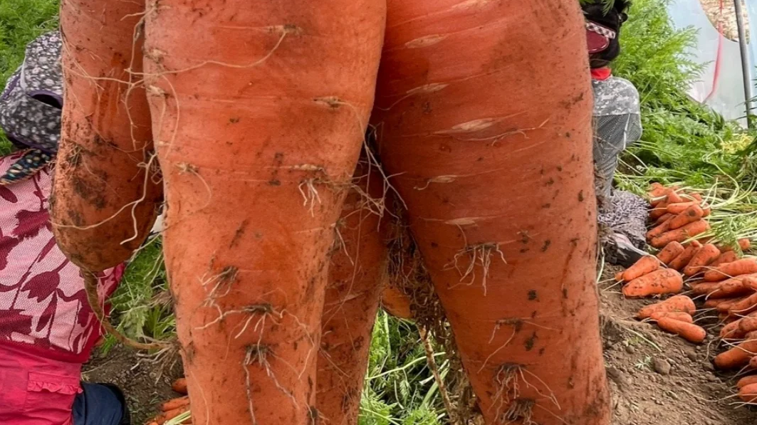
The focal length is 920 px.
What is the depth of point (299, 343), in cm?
101.3
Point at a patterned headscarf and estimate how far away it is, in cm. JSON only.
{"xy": [34, 106], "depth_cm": 157.1}
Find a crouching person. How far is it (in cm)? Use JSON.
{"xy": [612, 132], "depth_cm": 283.1}
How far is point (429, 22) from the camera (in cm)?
100.3
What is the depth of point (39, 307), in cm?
169.4
